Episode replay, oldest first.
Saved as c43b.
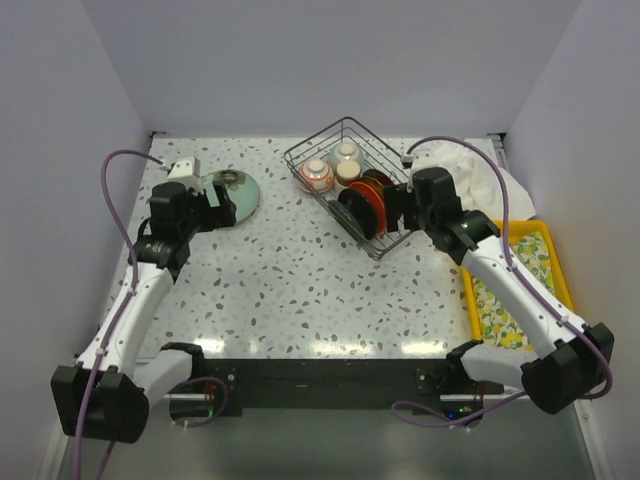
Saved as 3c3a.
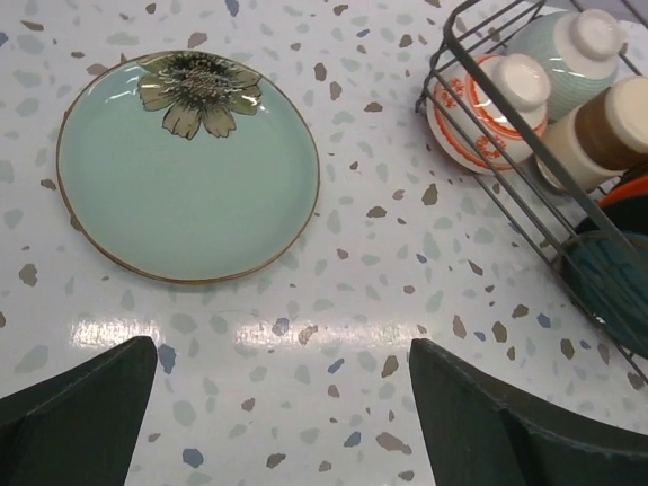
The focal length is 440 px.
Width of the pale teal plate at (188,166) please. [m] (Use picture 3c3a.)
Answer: 0.20 meters.
